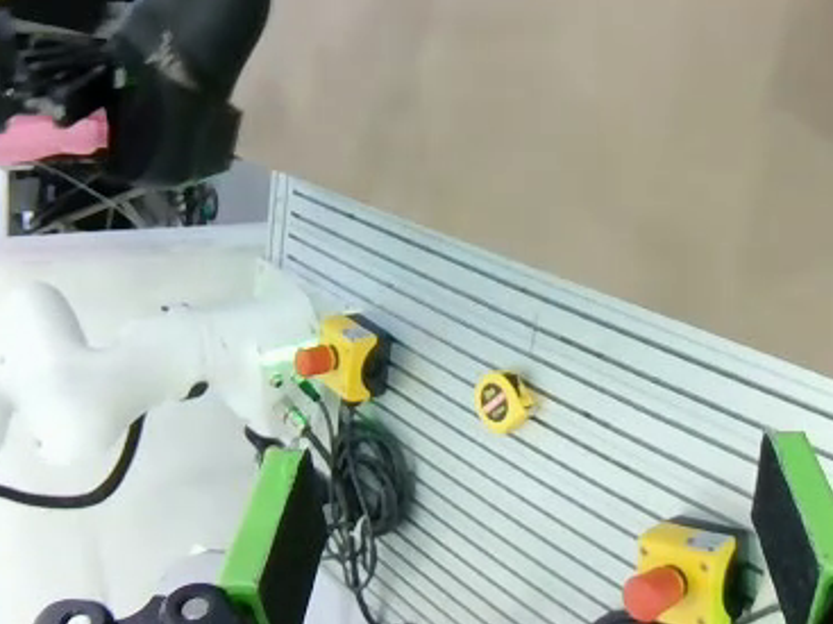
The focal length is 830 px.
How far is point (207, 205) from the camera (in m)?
3.067
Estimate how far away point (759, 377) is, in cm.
62.2
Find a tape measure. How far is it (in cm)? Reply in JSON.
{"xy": [502, 398], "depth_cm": 80.3}
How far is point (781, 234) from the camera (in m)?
0.456
